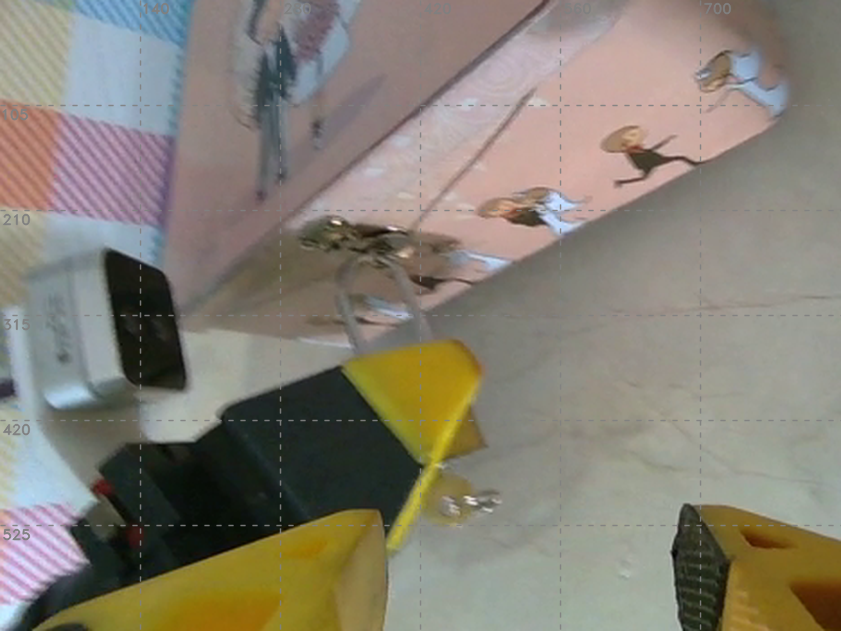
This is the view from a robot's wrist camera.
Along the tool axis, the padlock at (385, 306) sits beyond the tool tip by 0.188m.
